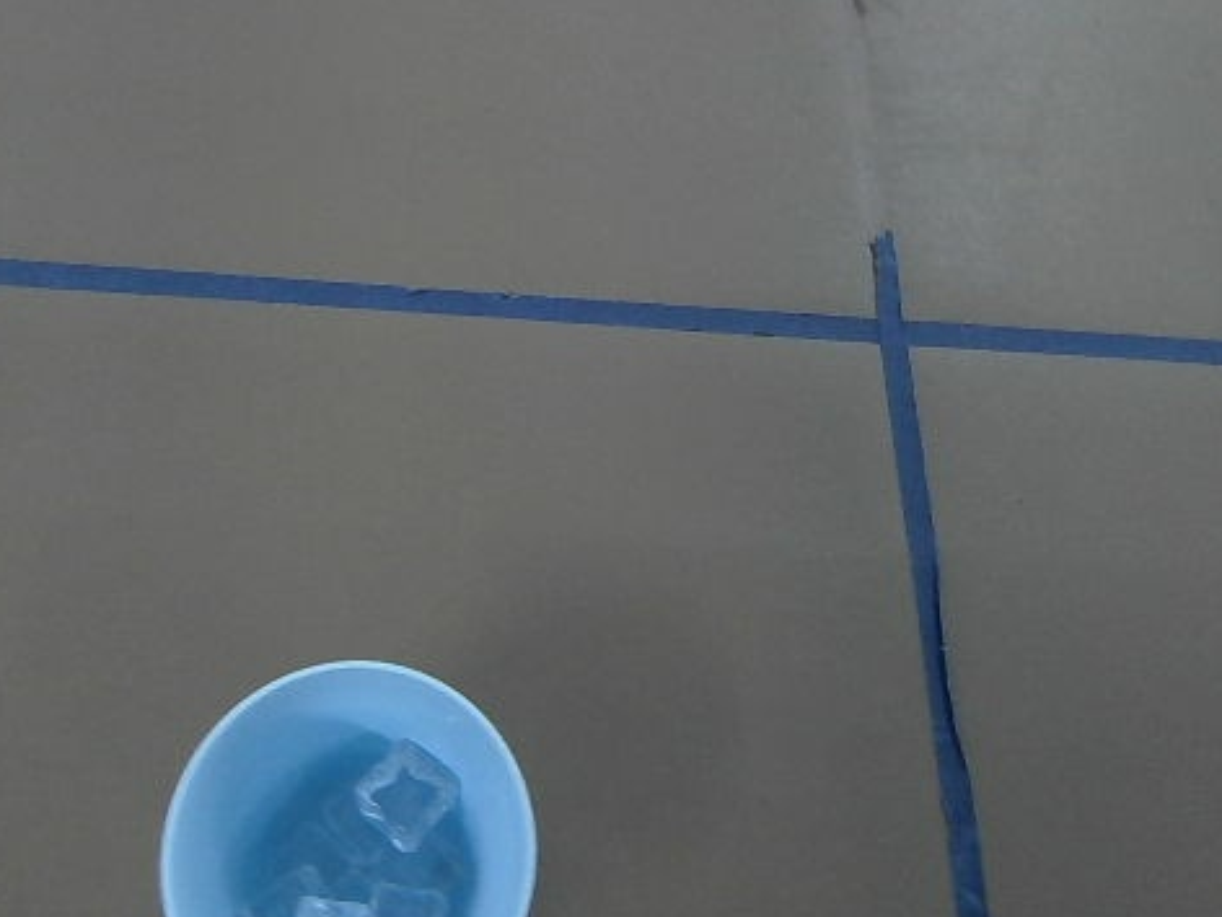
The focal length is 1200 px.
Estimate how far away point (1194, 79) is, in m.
0.49
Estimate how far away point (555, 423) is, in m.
0.39
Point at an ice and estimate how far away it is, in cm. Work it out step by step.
Location: (410, 791)
Opposite edges: (378, 826), (439, 760)
Span in the image = √((439 - 378)² + (826 - 760)²) = 90 px
True span ≈ 2.3 cm
Distance = focal length × true span / span in the image = 1200 × 2.3 / 90 = 30.7 cm
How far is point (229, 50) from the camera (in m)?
0.44
